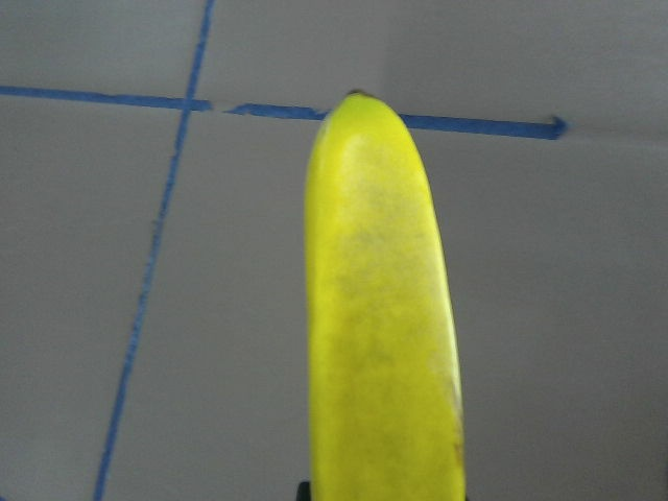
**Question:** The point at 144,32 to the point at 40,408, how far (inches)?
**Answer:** 15

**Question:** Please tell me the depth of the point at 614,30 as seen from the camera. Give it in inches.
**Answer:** 12

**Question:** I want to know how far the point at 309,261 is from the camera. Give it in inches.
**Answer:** 5

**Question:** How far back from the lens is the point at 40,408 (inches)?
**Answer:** 18

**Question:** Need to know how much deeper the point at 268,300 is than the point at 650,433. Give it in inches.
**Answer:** 4

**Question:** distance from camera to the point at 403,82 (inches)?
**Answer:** 14

